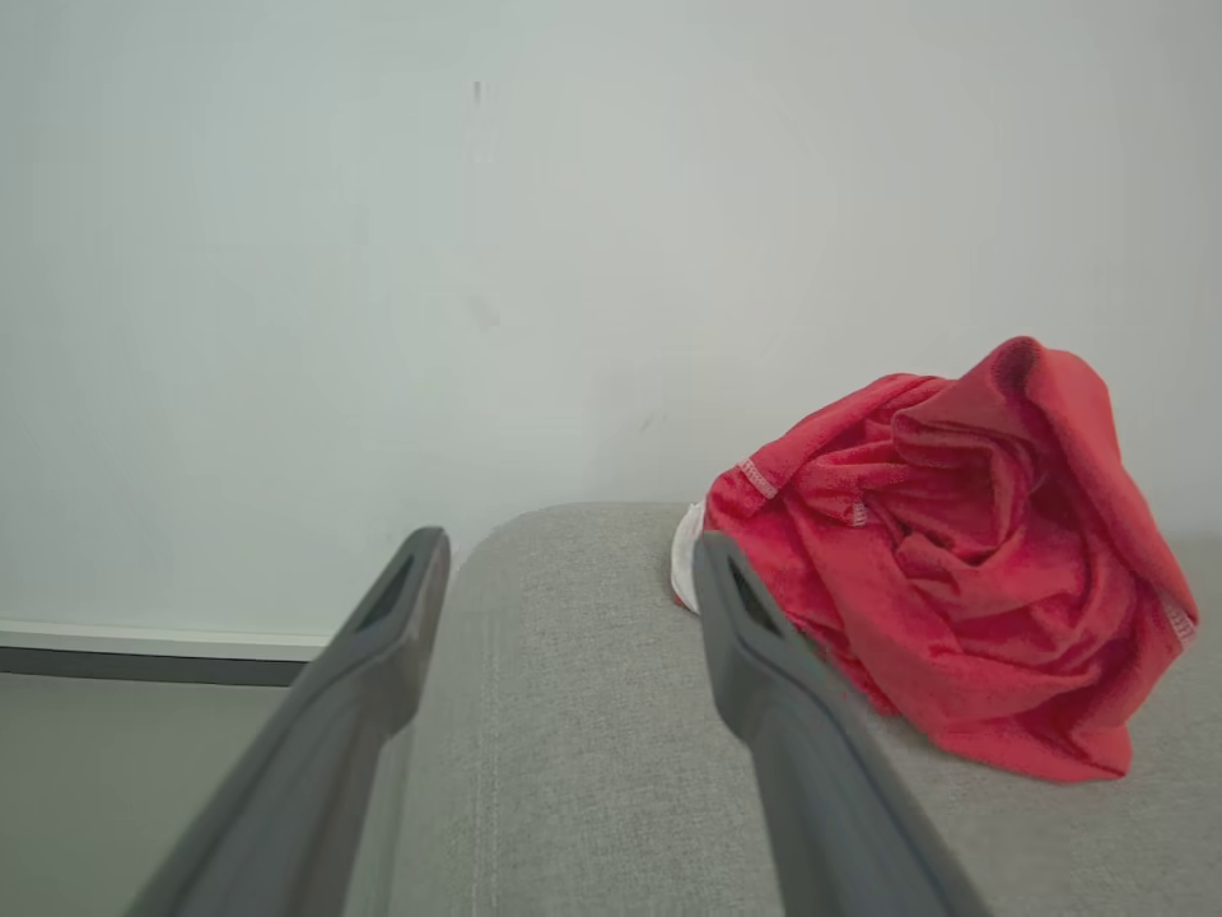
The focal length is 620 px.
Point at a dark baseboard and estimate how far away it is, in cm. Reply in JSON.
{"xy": [75, 664], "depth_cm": 64.8}
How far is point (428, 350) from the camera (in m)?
0.527
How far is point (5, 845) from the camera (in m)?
0.498
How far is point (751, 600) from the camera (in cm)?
9.3
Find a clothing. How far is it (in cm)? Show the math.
Pixel: (934, 517)
Edges: (849, 394), (1137, 706)
Span in the image = √((1137 - 849)² + (706 - 394)²) = 425 px
Real span ≈ 17.1 cm
Distance = focal length × real span / span in the image = 620 × 17.1 / 425 = 24.9 cm
